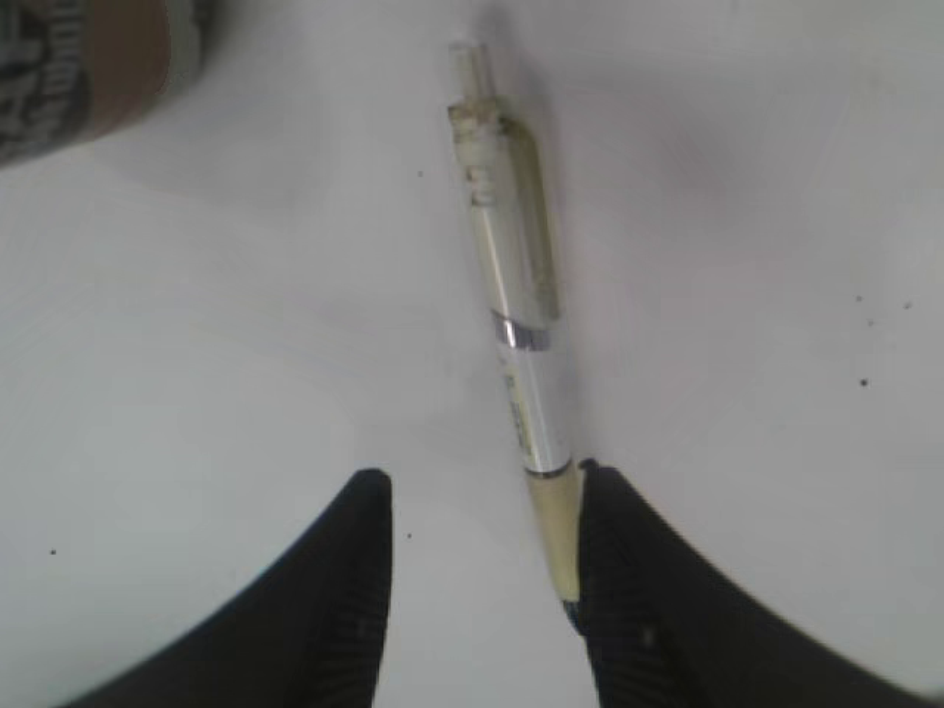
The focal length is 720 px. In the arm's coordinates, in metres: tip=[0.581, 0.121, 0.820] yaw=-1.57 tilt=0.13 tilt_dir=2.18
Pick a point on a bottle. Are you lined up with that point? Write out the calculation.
Bottle: pixel (86, 65)
Where the gripper would land: (506, 383)
Offset right in the picture ≈ -0.059 m
Offset up in the picture ≈ 0.069 m
Picture right, in the arm's axes = (cos(yaw), sin(yaw)) = (cos(-1.57), sin(-1.57)) = (0.001, -1.000)
Picture up, in the arm's axes = (-sin(yaw), cos(yaw)) = (1.000, 0.001)
Move = offset right × picture right + offset up × picture up = -0.059 × (0.001, -1.000) + 0.069 × (1.000, 0.001) = (0.069, 0.059) m
New position = tip + move = (0.581, 0.121) + (0.069, 0.059) = (0.650, 0.180) m
Distance to move = √(0.069² + 0.059²) = 0.091 m
Lined up (within 0.02 m)? 0.091 ≥ 0.02, so no
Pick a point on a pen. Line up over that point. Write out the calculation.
Pen: pixel (496, 148)
Where the gripper would land: (506, 383)
Offset right in the picture ≈ -0.004 m
Offset up in the picture ≈ 0.051 m
Picture right, in the arm's axes = (cos(yaw), sin(yaw)) = (cos(-1.57), sin(-1.57)) = (0.001, -1.000)
Picture up, in the arm's axes = (-sin(yaw), cos(yaw)) = (1.000, 0.001)
Move = offset right × picture right + offset up × picture up = -0.004 × (0.001, -1.000) + 0.051 × (1.000, 0.001) = (0.051, 0.004) m
New position = tip + move = (0.581, 0.121) + (0.051, 0.004) = (0.632, 0.125) m
Distance to move = √(0.051² + 0.004²) = 0.051 m
Lined up to begin with (within 0.02 m)? 0.051 ≥ 0.02, so no
